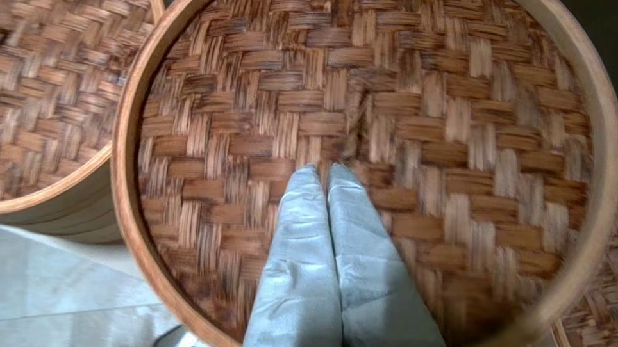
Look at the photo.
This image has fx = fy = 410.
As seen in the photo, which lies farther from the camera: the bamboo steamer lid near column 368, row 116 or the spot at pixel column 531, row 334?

the bamboo steamer lid near column 368, row 116

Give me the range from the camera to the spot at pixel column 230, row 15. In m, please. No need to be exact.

0.27 m

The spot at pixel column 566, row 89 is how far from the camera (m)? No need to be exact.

0.24 m

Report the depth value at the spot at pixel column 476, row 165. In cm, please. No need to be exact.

23 cm

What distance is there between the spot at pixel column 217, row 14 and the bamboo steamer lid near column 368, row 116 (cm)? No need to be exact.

12 cm

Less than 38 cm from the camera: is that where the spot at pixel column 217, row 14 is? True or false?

true

